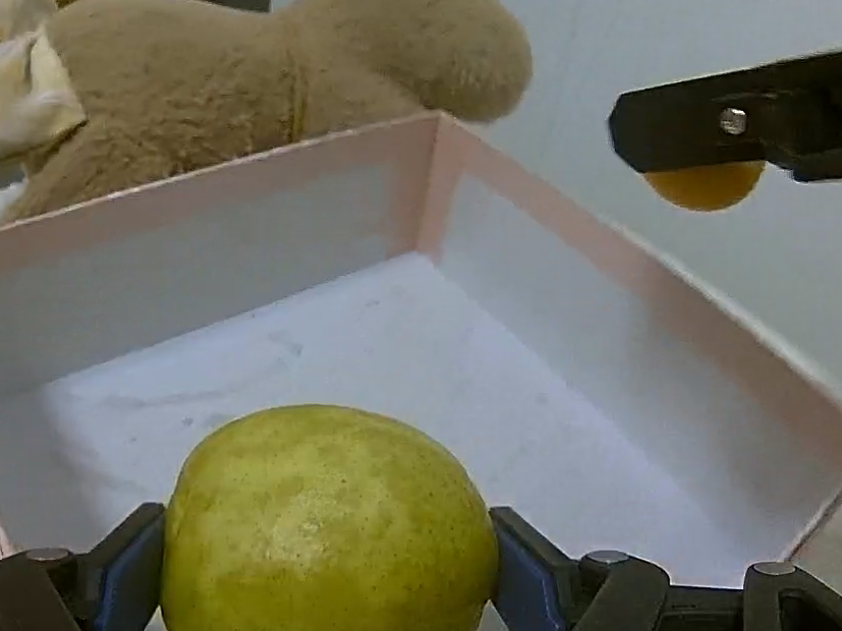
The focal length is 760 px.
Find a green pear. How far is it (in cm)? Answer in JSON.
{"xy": [326, 556], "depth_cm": 11.0}
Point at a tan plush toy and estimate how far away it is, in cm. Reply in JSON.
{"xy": [280, 70], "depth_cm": 27.6}
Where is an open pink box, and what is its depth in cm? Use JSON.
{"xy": [647, 274], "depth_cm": 22.1}
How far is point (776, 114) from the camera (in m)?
0.092
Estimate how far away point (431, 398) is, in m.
0.260
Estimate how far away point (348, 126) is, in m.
0.283
